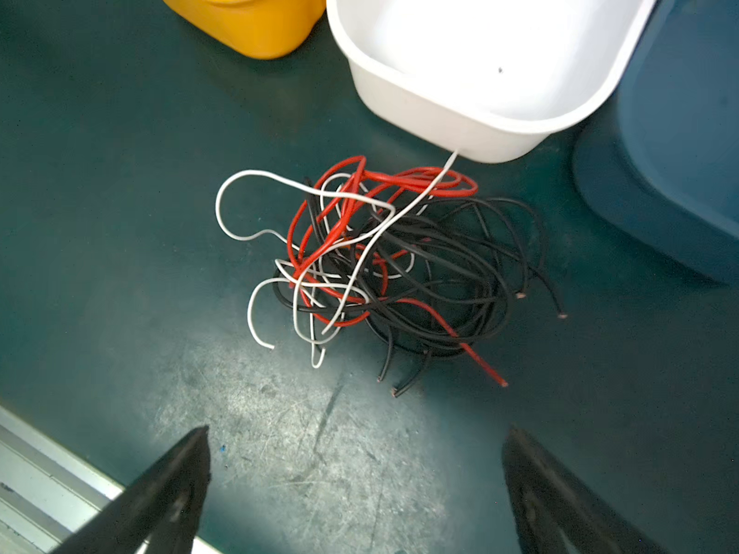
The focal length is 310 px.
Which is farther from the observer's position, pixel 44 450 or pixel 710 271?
pixel 44 450

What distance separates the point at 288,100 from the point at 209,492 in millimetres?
271

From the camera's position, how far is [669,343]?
207mm

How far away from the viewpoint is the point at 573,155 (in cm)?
22.3

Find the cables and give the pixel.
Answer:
[378, 268]

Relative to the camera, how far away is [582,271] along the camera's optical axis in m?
0.214

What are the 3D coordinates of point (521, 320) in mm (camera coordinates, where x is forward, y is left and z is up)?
(213, -101, -27)

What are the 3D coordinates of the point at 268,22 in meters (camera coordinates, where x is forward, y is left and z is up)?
(0.198, 0.067, 0.157)

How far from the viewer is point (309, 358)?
216mm

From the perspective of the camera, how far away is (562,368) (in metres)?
0.209

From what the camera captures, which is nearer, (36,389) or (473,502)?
(473,502)

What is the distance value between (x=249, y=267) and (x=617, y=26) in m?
0.266

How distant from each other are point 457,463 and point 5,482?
0.316m

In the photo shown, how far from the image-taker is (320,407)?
8.38 inches

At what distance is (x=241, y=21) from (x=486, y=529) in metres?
0.340

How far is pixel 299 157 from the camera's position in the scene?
0.232 meters

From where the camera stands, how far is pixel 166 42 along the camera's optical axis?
24.7 cm
